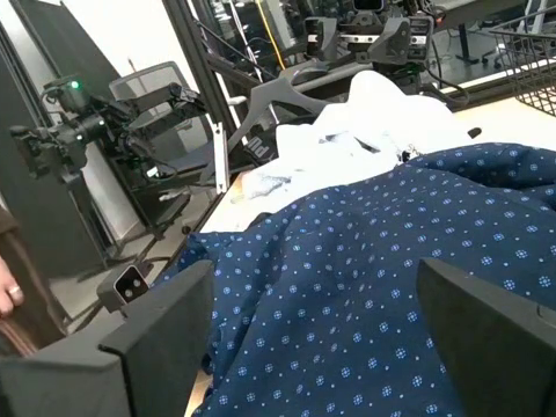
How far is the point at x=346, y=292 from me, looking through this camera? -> 9.5 inches
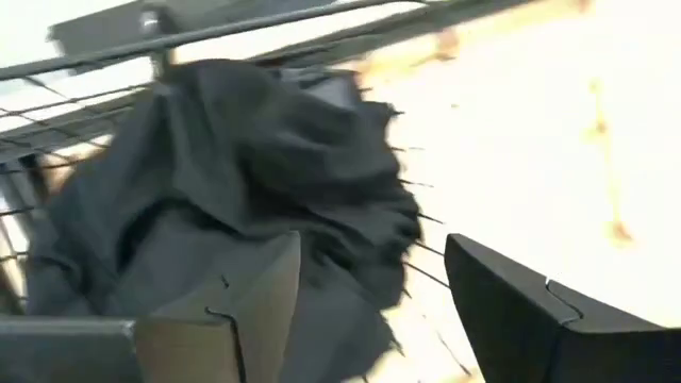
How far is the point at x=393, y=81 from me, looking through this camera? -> 11.7 inches
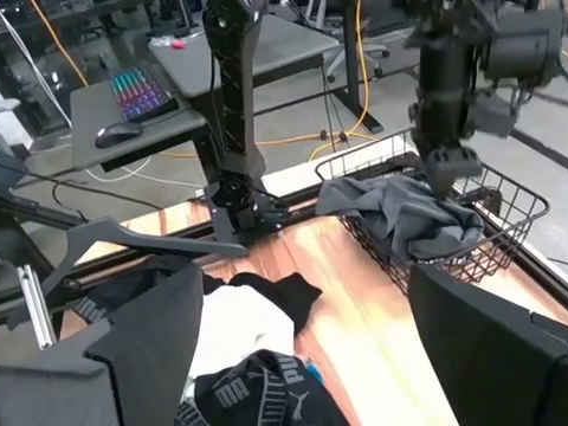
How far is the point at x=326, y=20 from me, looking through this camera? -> 123.6 inches
